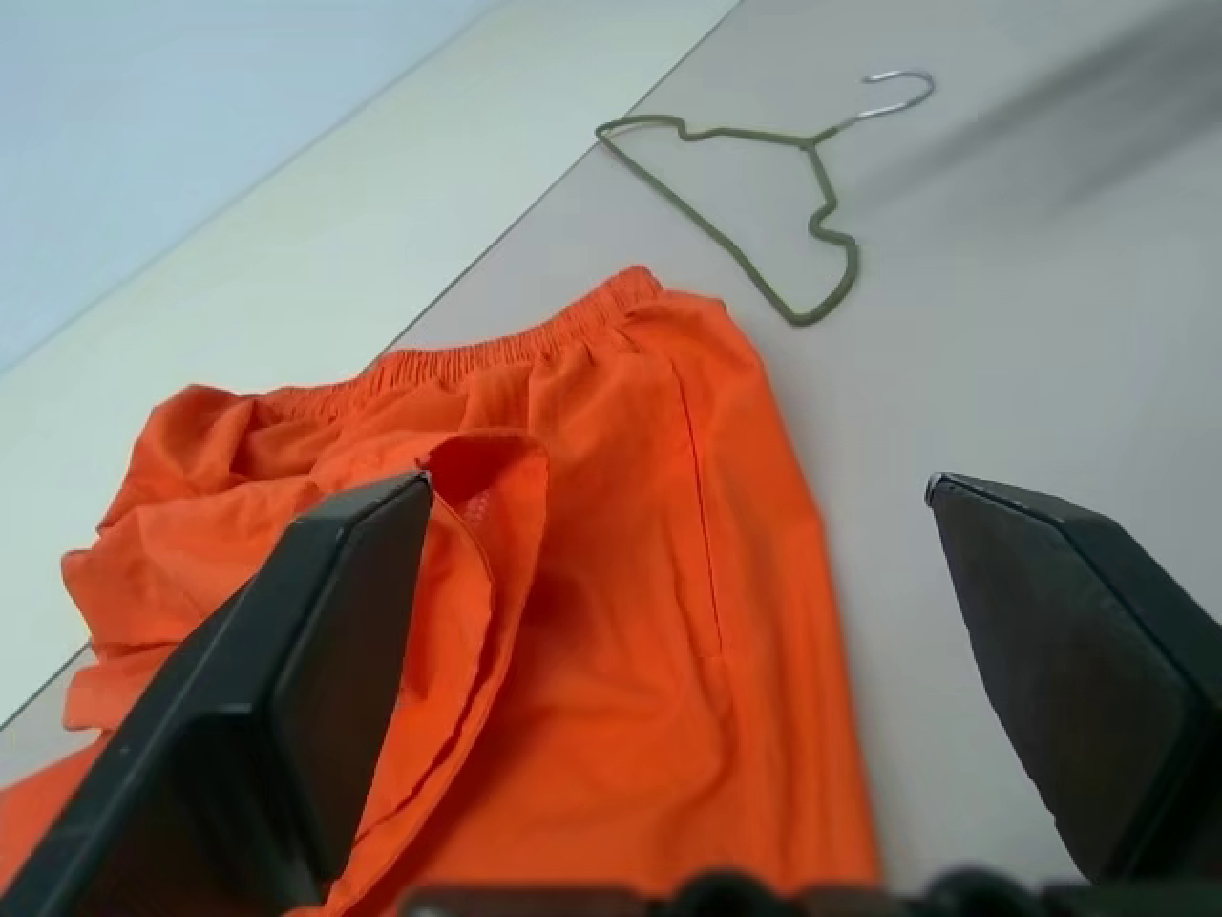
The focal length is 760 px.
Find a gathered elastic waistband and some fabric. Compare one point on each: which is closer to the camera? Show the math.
Gathered elastic waistband: pixel (604, 306), depth ≈ 33.4 cm
Fabric: pixel (625, 711), depth ≈ 21.9 cm
Compare the depths: 21.9 < 33.4
Answer: fabric
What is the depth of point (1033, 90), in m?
0.369
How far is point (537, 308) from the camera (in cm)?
37.6
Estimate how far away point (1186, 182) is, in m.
0.295
